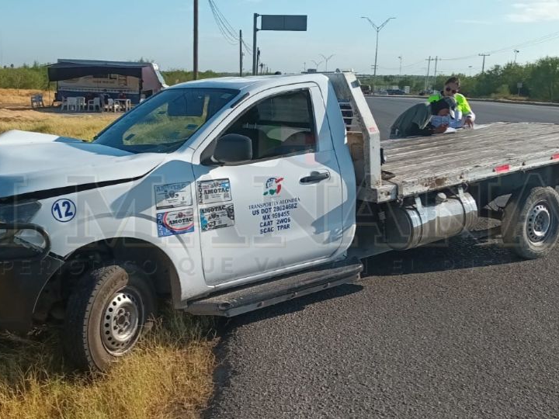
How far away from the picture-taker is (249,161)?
495cm

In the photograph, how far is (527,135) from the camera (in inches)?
346

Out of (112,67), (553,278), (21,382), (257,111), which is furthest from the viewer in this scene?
(112,67)

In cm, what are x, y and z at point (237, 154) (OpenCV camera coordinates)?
(-31, -40, 469)

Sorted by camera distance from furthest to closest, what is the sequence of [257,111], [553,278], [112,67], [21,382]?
[112,67] > [553,278] > [257,111] > [21,382]

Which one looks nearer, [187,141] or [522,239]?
[187,141]

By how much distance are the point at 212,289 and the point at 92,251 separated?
3.18 ft

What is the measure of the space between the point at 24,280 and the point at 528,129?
7838 mm

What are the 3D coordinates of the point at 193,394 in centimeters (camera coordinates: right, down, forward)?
(-55, 120, 410)

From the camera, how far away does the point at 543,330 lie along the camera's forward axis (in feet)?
17.1

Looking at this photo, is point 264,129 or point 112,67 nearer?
point 264,129

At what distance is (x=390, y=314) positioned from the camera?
18.2 feet

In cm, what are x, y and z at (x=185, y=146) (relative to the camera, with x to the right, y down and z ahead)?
(-68, -46, 463)

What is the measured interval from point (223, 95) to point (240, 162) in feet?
2.31

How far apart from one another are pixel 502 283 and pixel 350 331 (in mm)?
2082

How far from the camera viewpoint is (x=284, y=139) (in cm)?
536

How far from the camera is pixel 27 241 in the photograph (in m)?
3.90

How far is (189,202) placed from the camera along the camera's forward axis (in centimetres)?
451

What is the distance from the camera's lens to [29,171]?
408 cm

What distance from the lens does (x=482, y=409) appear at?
13.0 feet

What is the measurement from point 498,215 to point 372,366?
12.4 ft

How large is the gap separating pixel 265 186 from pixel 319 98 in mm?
1086
